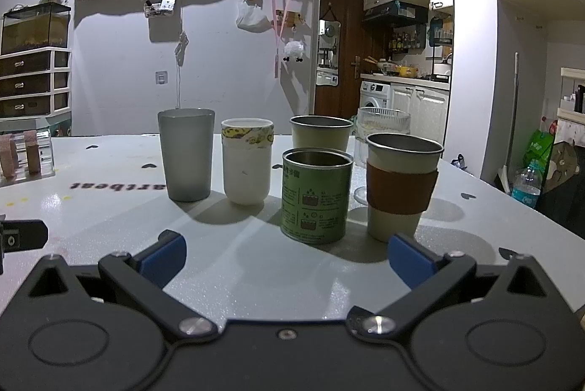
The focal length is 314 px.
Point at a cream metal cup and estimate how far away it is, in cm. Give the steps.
Location: (321, 134)
Opposite edges: (291, 130), (350, 135)
Apparent size = √((350 − 291)² + (135 − 130)²) = 59 px
True size ≈ 7.2 cm
Depth = focal length × true size / apparent size = 314 × 7.2 / 59 = 38.3 cm
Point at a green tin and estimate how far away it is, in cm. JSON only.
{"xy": [316, 194], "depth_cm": 29.9}
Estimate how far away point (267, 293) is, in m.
0.236
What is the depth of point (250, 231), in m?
0.330
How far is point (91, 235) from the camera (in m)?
0.284
